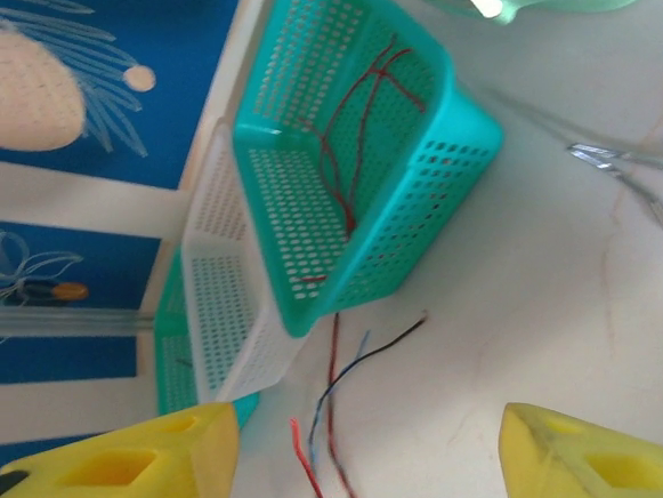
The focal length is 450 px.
(1) Next target the teal plastic basket at (427, 143): what gripper-frame move gets the fingertips there?
A: right 3.5 cm, up 1.6 cm, forward 20.5 cm B: left 3.5 cm, up 1.6 cm, forward 20.5 cm
Solution: A
(2) the white basket at (244, 350) less than 71 cm from the end effector fingertips
A: No B: Yes
Solution: B
